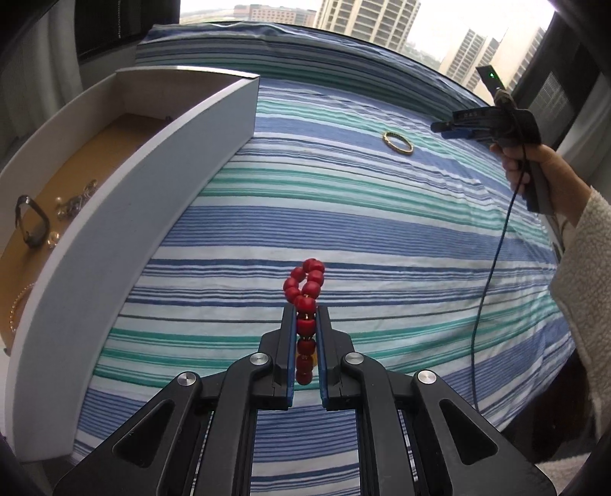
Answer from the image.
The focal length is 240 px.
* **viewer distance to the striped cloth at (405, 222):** 29.4 cm
